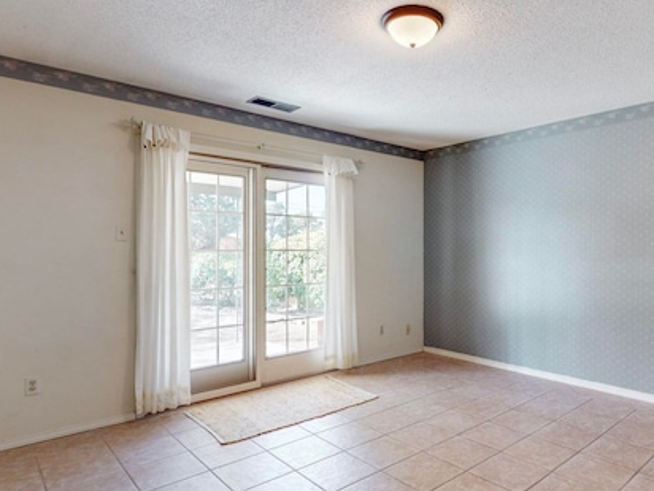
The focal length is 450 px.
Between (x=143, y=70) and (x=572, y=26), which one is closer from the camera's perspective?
(x=572, y=26)

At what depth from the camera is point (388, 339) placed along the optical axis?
17.6ft

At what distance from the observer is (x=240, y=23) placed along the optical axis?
2.63 m

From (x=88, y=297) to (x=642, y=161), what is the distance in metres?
4.63

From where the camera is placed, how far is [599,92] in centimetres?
342

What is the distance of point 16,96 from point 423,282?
4361 millimetres

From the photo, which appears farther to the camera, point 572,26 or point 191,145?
point 191,145

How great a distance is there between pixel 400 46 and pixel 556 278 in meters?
2.85

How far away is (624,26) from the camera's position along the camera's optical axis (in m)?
2.38

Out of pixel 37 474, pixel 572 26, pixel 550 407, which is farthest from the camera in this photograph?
pixel 550 407

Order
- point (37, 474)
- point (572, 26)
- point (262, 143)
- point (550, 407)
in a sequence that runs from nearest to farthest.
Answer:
point (572, 26)
point (37, 474)
point (550, 407)
point (262, 143)

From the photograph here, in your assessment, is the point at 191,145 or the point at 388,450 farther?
the point at 191,145

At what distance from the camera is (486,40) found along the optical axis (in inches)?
104

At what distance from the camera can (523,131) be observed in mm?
4555

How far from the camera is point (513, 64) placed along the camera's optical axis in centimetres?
296

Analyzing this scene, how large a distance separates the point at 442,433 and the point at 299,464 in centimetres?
105

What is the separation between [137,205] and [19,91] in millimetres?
1015

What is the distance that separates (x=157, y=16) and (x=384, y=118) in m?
2.27

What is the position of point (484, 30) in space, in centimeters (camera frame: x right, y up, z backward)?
(93, 125, -253)

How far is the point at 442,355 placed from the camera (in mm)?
5423

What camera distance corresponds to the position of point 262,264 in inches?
175

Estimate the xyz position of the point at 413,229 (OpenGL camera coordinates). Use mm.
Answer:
(1121, 200, -5625)

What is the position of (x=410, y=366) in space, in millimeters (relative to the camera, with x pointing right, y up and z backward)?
(958, -1357, -4983)
